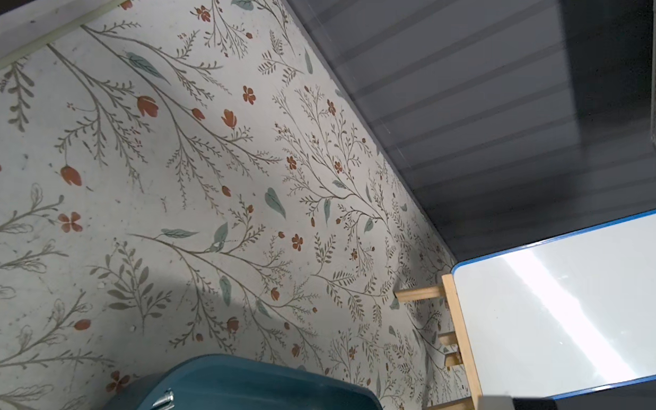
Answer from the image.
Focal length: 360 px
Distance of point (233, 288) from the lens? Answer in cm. 28.9 centimeters
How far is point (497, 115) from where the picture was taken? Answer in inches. 20.8 inches
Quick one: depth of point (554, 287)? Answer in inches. 17.8 inches
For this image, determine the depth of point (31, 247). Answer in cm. 19.5 centimeters
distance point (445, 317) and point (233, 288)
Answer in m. 0.483 meters
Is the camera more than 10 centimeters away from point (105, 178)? yes
